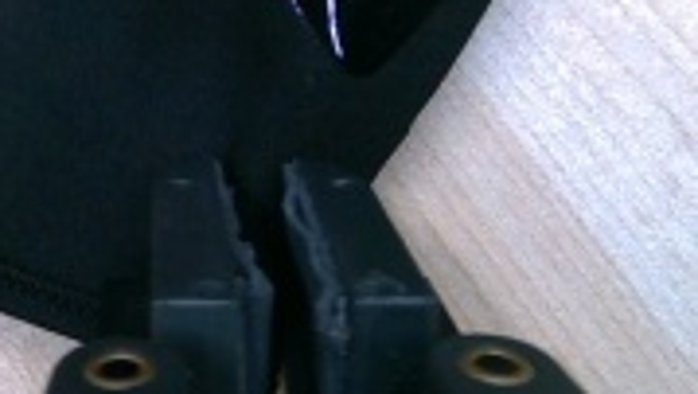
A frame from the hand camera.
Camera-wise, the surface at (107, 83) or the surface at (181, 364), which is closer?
The surface at (181, 364).
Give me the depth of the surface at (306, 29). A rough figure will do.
~10 centimeters.
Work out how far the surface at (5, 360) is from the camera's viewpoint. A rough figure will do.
~11 centimeters.
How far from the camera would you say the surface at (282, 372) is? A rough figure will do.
~9 centimeters.
